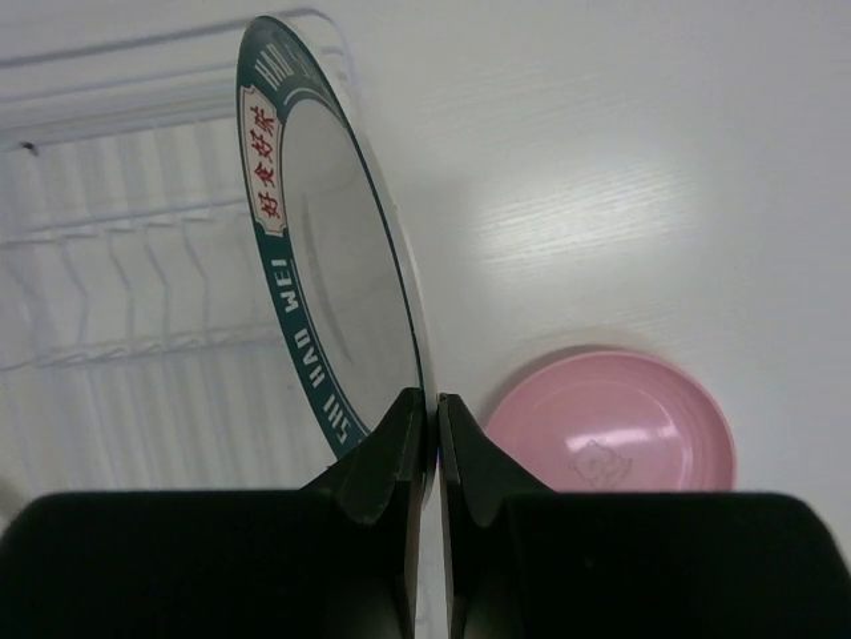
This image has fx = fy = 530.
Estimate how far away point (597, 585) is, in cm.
3.0
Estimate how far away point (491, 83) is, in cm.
37.4
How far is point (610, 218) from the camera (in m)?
0.387
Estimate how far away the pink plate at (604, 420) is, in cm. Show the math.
True size: about 17.6 cm
Opposite edges: (489, 421), (725, 421)
Size in pixels = 725 - 489 = 236 px
Depth = focal length * true size / size in pixels = 530 * 17.6 / 236 = 39.5 cm
